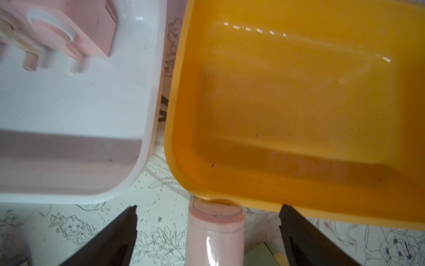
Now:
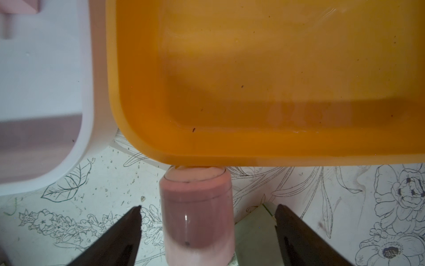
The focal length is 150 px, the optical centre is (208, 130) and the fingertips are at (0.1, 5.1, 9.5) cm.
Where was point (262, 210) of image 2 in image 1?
[263, 248]
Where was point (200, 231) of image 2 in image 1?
[220, 259]
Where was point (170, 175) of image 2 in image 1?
[199, 206]
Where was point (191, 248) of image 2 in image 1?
out of view
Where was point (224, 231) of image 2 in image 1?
[237, 261]
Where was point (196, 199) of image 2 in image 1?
[221, 231]
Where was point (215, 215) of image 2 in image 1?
[233, 247]
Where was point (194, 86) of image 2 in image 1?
[217, 128]
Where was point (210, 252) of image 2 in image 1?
out of view
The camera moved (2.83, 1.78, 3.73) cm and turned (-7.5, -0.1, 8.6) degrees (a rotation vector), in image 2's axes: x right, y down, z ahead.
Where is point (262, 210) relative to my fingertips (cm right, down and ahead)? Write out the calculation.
Same point in image 1: (263, 248)
Lens distortion: small
Without the rotation = (263, 248) rotated by (7.5, 0.1, -8.6) degrees = (273, 211)
Disparity in x = 273 - 262 = 11 px
Pixels from centre = 273 - 208 = 65 px
Depth = (focal length × move right - pixels from centre × move ahead) / disparity = (150 × 2.83 - 65 × 3.73) / 11 = (424.5 - 242.45) / 11 = 182.05 / 11 = 16.6 cm
Right of the camera ≈ 5.9 cm
Down from the camera ≈ 8.4 cm
Offset = (right, down, depth) - fingertips = (5.9, 8.4, 16.6) - (0.1, 5.1, 9.5) = (5.8, 3.3, 7.1) cm
Would the fingertips close on that exact spot? no
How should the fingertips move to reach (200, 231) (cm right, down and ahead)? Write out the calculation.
Same point in image 1: (220, 259)
Lens distortion: small
Without the rotation = (220, 259) rotated by (7.5, 0.1, -8.6) degrees = (235, 225)
Disparity in x = 235 - 200 = 35 px
Pixels from centre = 235 - 208 = 27 px
Depth = (focal length × move right - pixels from centre × move ahead) / disparity = (150 × 2.83 - 27 × 3.73) / 35 = (424.5 - 100.71) / 35 = 323.79 / 35 = 9.3 cm
Right of the camera ≈ -0.5 cm
Down from the camera ≈ 5.8 cm
Offset = (right, down, depth) - fingertips = (-0.5, 5.8, 9.3) - (0.1, 5.1, 9.5) = (-0.6, 0.7, -0.2) cm
Would the fingertips close on that exact spot? yes
